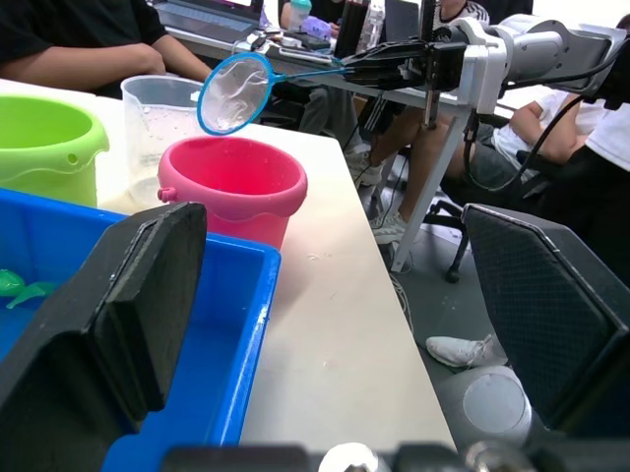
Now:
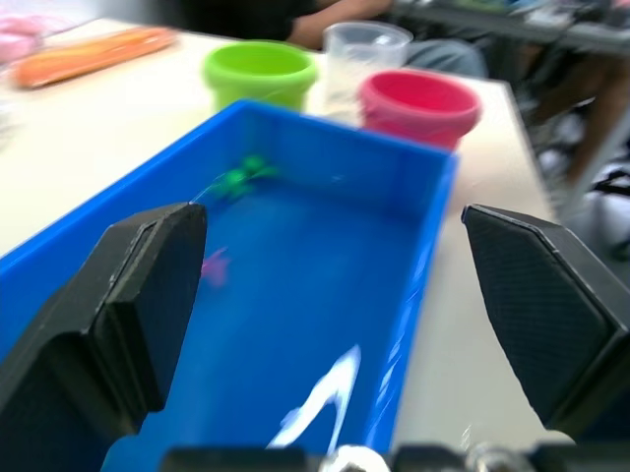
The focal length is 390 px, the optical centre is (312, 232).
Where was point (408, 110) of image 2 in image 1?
[220, 192]
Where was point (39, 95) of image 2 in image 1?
out of view
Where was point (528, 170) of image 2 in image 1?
[365, 233]
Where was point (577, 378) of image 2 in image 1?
on the gripper
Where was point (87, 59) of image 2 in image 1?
out of view
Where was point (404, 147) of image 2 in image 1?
[214, 243]
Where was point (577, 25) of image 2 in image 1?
hidden
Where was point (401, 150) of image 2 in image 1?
[211, 248]
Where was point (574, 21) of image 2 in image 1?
hidden
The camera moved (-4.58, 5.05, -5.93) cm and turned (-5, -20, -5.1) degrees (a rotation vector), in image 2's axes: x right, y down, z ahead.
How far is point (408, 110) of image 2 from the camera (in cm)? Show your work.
Same point in image 1: (220, 192)
Lens distortion: small
Corrected for the turn = (220, 192) rotated by (5, 20, 5.1) degrees = (363, 156)
Disparity in y = 156 − 110 = 46 px
Pixels from centre = 156 − 232 = -76 px
Depth = (focal length × move down − pixels from centre × move ahead) ÷ disparity = (390 × 5.05 − (-76) × (-5.93)) ÷ 46 = (1969.5 − 450.68) ÷ 46 = 1518.82 ÷ 46 = 33.0 cm
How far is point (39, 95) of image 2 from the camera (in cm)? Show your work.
Same point in image 1: out of view, so can't triangulate
Depth by eye ≈ 51.1 cm
